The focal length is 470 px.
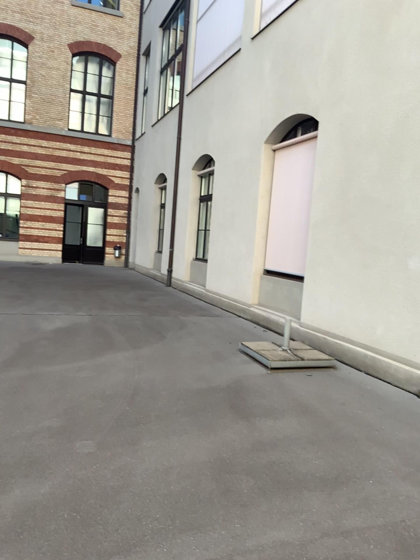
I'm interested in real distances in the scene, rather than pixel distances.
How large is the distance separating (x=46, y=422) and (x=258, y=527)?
184 cm

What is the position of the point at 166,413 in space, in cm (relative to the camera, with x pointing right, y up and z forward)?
(-36, -108, 376)

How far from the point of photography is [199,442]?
3.28m

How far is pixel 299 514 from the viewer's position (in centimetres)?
248

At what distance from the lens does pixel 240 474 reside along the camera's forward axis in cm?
285

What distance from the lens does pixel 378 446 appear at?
3.39m

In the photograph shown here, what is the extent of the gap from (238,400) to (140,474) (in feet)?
5.07

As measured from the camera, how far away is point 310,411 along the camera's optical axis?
402 cm

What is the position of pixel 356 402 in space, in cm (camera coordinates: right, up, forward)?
(134, -114, 432)

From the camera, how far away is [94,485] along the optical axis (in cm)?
263

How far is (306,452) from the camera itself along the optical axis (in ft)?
10.5

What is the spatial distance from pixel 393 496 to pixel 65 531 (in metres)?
1.82

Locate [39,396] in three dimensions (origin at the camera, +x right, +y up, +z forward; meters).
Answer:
(-1.45, -0.99, 3.97)

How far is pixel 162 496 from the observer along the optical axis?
256 cm

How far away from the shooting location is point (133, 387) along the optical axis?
433 centimetres
